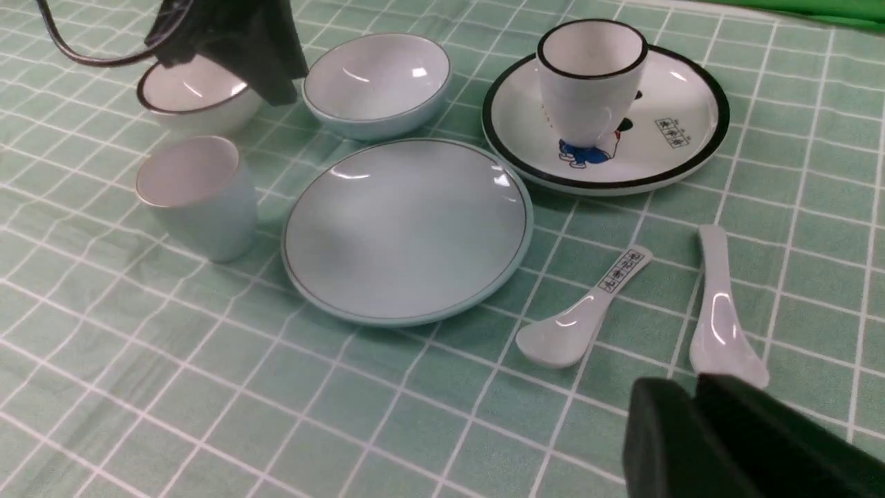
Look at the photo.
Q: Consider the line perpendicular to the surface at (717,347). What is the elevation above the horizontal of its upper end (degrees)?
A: 89
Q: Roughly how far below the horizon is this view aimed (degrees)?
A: 49
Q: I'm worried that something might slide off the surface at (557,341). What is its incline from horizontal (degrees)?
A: 20
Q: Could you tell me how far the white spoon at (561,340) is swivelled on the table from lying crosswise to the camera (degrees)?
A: 41
